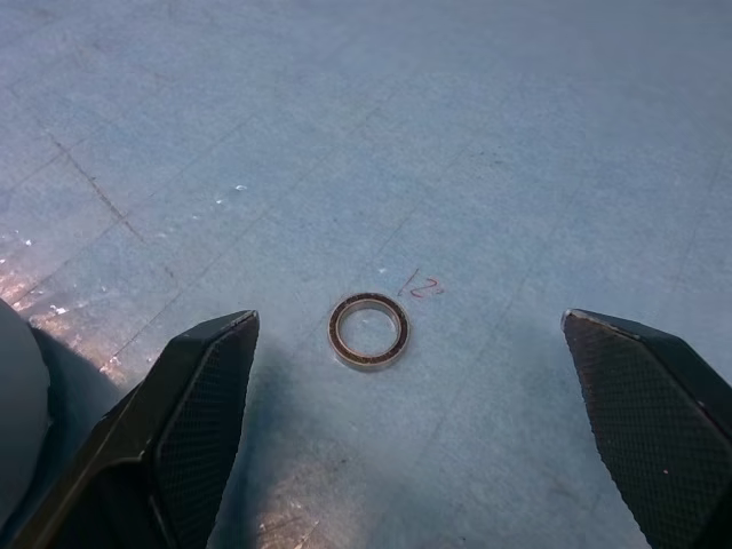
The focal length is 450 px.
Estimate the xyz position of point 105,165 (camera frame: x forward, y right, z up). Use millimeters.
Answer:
(165, -94, 40)

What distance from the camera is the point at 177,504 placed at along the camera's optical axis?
0.065 meters

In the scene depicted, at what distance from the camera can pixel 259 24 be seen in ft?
0.725

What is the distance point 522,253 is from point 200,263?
0.338 feet

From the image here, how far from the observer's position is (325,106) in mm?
187

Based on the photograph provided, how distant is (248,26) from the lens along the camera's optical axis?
0.720 feet

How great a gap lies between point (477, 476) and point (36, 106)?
209 mm

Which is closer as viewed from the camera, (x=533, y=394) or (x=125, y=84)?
(x=533, y=394)

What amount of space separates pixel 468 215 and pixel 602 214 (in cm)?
4.8

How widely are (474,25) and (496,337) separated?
0.177 meters

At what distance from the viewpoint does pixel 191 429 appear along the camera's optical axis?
2.67 inches

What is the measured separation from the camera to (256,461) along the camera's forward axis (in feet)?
0.345

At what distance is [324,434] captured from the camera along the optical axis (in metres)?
0.110

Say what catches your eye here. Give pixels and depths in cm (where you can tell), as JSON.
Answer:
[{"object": "small ring", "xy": [368, 331]}, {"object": "red scribble", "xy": [419, 285], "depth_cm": 13.9}]

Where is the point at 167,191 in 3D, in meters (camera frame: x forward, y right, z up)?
(0.158, -0.068, 0.029)

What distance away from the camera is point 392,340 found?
0.405 ft

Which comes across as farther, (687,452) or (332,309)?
(332,309)

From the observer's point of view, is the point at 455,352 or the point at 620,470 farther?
the point at 455,352
